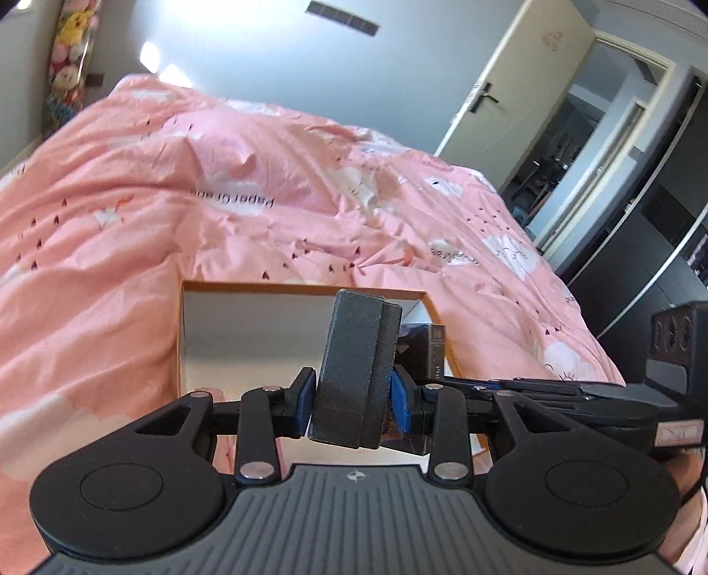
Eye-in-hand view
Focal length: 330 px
[request] I need the actual distance from the spot at pixel 124,347 to the spot at pixel 216,370, not the on-screen one. Report lengths in centimetres. Round it. Digits only.
[reply] 13
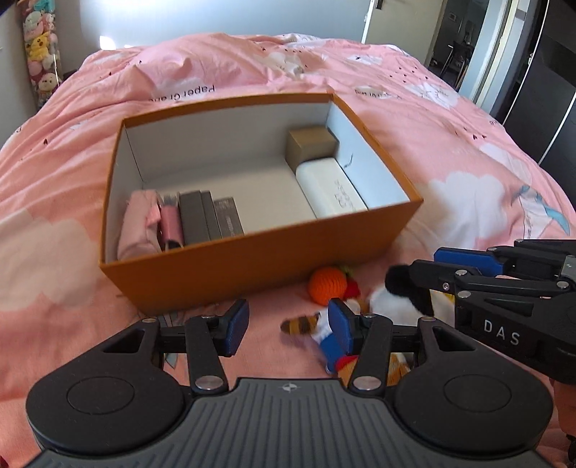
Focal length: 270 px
[request] I need the actual distance from the spot at pixel 434,365 to the spot at pixel 276,59, not the on-screen one. Report lengths in centimetres. Round it. Digits only.
[reply] 83
